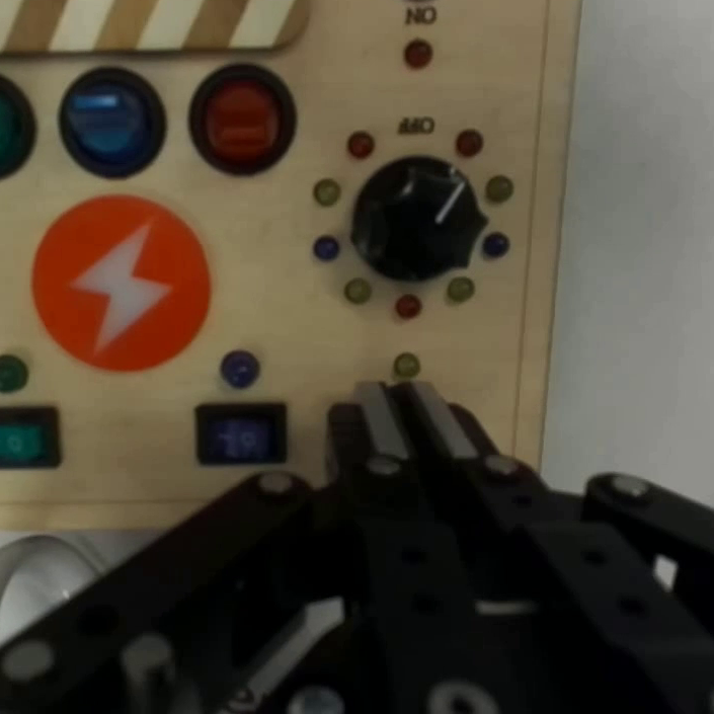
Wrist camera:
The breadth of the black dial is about 26 mm.
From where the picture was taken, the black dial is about 148 mm away.
